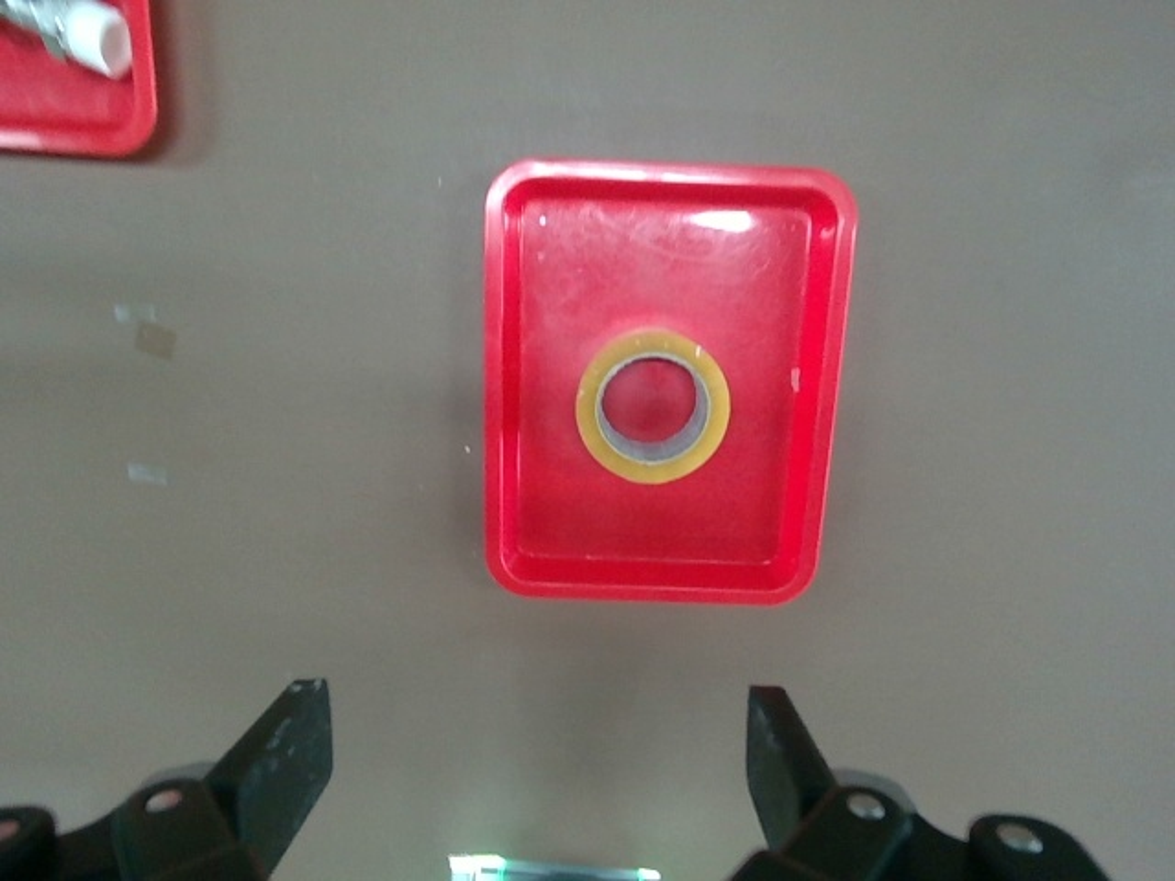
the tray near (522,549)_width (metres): 0.27
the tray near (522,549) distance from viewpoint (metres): 0.59
